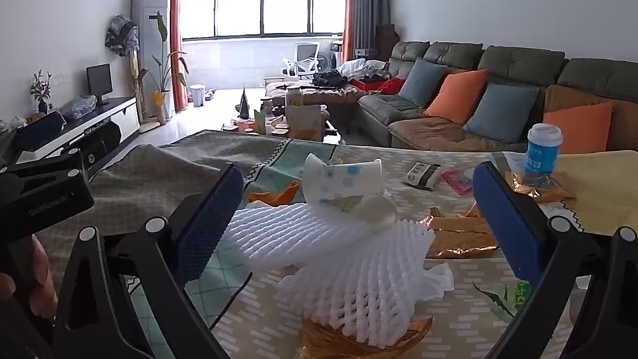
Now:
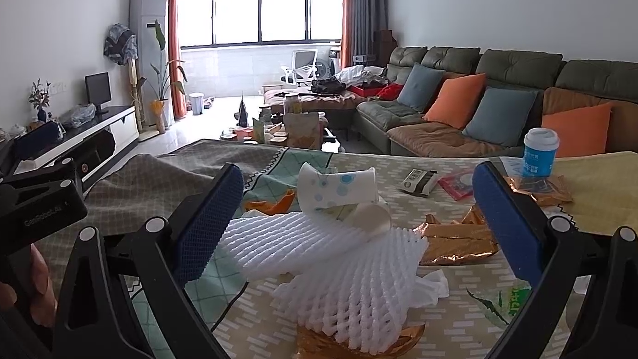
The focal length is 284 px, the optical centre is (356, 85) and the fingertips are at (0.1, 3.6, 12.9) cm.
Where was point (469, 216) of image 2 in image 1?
[474, 210]
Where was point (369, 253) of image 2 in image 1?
[376, 246]
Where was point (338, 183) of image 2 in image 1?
[344, 174]
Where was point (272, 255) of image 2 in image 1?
[278, 247]
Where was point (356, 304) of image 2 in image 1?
[364, 297]
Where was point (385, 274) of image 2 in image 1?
[392, 267]
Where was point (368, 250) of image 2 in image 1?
[374, 242]
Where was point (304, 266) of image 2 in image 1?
[309, 258]
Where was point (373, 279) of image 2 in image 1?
[380, 272]
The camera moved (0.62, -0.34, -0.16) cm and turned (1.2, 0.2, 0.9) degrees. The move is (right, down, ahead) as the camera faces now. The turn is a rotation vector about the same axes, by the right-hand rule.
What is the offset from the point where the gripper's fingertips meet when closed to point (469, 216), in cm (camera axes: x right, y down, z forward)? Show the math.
In image 1: (474, 210)
Lens distortion: too large to triangulate
Depth by eye ~ 25.6 cm
Right of the camera ~ 11.8 cm
Down from the camera ~ 13.7 cm
From the fingertips = (right, down, depth) - fingertips = (11.8, 13.7, 25.6) - (0.1, 3.6, 12.9) = (11.7, 10.1, 12.7) cm
Between the fingers? no
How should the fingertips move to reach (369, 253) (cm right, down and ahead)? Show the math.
In image 1: (376, 246)
Lens distortion: too large to triangulate
Depth by eye ~ 18.6 cm
Right of the camera ~ 1.0 cm
Down from the camera ~ 12.7 cm
From the fingertips = (right, down, depth) - fingertips = (1.0, 12.7, 18.6) - (0.1, 3.6, 12.9) = (0.9, 9.1, 5.7) cm
Between the fingers? no
